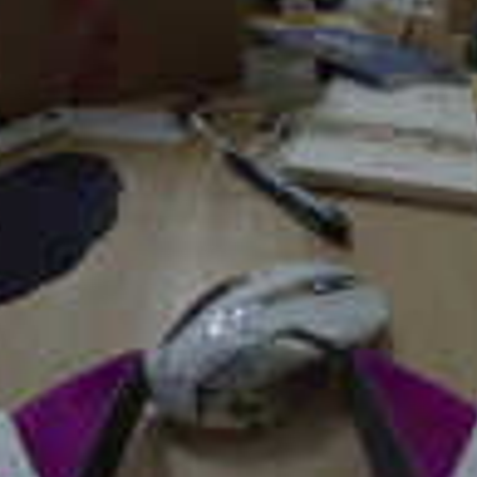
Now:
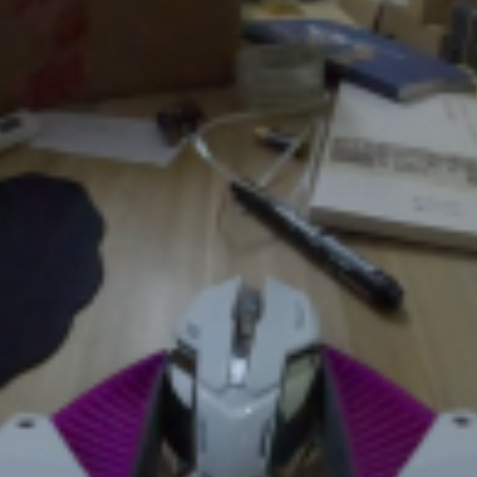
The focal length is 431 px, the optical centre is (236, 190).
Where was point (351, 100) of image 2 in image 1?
[339, 90]
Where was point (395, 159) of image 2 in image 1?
[365, 131]
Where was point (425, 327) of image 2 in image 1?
[369, 253]
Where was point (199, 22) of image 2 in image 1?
[210, 29]
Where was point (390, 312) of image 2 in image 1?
[339, 241]
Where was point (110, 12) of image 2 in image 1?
[135, 22]
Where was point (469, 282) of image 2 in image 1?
[416, 224]
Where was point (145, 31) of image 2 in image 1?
[165, 38]
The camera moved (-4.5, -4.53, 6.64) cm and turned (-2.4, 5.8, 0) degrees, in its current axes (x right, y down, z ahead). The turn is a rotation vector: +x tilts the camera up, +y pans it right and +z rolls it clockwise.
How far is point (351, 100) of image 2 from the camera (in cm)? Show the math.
In image 1: (339, 90)
Lens distortion: small
With the camera's turn undone = (339, 90) rotated by (2.4, -5.8, 0) degrees = (295, 73)
Disparity in x = 295 − 351 = -56 px
Pixels from centre = 295 − 236 = 59 px
Depth = (focal length × move right − pixels from centre × move ahead) ÷ disparity = (431 × (-4.5) − 59 × 6.64) ÷ (-56) = (-1939.5 − 391.76) ÷ (-56) = -2331.26 ÷ (-56) = 41.6 cm
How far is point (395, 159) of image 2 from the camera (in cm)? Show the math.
In image 1: (365, 131)
Lens distortion: too large to triangulate
Estimated depth ≈ 32.0 cm
